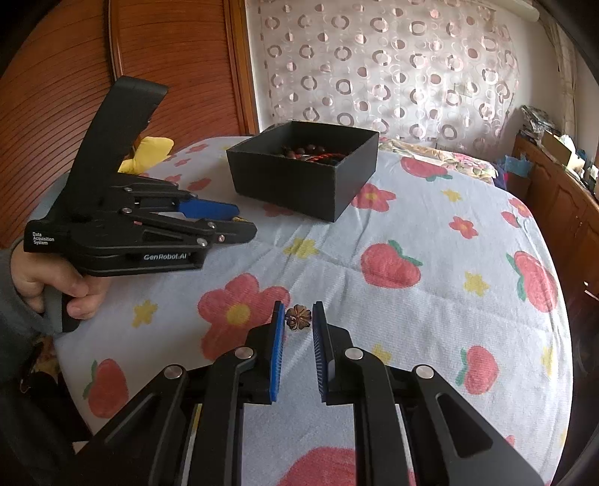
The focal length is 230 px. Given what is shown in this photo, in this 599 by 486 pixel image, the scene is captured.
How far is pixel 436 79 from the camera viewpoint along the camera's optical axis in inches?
46.82

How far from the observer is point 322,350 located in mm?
81

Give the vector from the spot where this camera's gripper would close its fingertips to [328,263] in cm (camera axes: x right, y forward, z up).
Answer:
(2.1, 4.5, 2.8)

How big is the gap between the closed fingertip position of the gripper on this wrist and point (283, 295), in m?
0.030

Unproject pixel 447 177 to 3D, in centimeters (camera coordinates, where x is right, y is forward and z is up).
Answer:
(21.5, 27.0, 10.8)

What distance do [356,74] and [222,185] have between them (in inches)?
75.48

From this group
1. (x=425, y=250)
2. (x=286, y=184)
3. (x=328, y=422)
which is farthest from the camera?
(x=286, y=184)

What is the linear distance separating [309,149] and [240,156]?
0.103m

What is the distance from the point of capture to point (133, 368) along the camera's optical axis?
0.378 ft

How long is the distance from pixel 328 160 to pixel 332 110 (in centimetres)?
196.6

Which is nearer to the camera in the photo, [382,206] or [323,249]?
[323,249]

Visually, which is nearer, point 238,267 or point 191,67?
point 238,267

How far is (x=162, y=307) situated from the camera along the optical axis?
0.153m

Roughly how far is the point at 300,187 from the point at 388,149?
1064 millimetres

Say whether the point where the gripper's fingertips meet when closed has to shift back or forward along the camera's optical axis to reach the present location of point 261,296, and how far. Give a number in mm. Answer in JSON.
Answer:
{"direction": "forward", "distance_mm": 28}

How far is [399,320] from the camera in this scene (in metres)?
0.134

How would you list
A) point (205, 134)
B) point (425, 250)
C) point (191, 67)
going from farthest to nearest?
point (205, 134)
point (191, 67)
point (425, 250)

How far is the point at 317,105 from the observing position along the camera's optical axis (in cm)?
180.1

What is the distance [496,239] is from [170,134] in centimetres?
112.7

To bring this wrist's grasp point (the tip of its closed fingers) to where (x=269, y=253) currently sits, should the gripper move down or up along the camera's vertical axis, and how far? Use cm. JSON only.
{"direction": "up", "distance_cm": 3.6}

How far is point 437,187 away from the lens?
0.250 m

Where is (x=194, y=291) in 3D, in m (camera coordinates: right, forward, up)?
(-0.080, 0.163, -0.030)

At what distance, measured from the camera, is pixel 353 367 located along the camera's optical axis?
72 millimetres

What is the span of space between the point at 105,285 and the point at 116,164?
6.12 inches

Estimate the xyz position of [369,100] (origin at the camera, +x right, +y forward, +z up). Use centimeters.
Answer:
(60.1, 158.5, 128.9)

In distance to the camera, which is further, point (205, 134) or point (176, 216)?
point (205, 134)

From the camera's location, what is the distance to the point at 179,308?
0.497 ft
